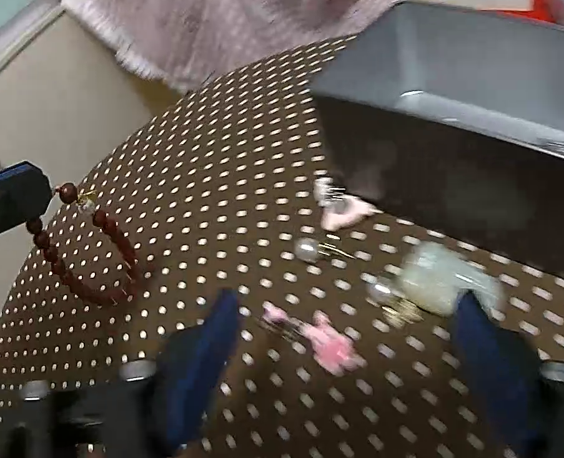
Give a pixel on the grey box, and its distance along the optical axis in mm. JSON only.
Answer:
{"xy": [484, 165], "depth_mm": 118}

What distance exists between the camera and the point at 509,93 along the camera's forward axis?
0.178m

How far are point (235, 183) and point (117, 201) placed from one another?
9.5 cm

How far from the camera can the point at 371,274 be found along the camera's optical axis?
0.550 ft

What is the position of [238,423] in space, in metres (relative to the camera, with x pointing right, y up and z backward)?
(-0.021, -0.082, -0.147)

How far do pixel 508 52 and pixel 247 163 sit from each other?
0.541ft

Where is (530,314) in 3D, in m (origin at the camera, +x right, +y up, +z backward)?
(0.099, -0.037, -0.131)

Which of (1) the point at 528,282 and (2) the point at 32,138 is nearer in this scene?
(1) the point at 528,282

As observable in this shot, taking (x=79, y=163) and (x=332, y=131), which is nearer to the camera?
(x=332, y=131)

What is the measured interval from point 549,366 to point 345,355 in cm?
9.0

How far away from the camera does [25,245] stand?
730 mm

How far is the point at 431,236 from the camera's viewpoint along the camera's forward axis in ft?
0.555

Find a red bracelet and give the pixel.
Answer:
[91,253]

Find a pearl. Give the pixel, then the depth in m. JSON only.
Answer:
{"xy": [306, 251], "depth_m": 0.178}

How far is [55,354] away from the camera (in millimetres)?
197

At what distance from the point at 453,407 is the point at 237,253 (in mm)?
126

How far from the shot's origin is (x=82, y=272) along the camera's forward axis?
228mm

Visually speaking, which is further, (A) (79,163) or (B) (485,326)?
(A) (79,163)

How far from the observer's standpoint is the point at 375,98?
0.192m

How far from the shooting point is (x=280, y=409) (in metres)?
0.146
